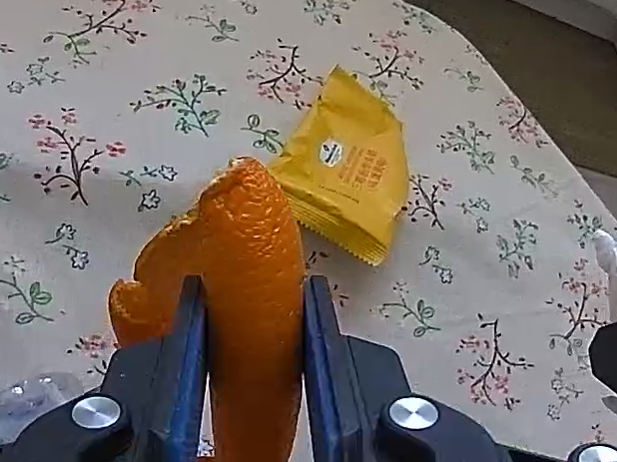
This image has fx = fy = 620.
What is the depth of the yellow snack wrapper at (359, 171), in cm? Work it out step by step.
Physical size: about 7.4 cm
Edges: (295, 128), (406, 203)
Size in pixels = sqrt((406 - 295)^2 + (203 - 128)^2) = 134 px
Depth = focal length * physical size / size in pixels = 620 * 7.4 / 134 = 34.2 cm
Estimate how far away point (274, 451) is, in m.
0.112
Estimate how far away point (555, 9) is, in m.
1.083
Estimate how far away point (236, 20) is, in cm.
40.6
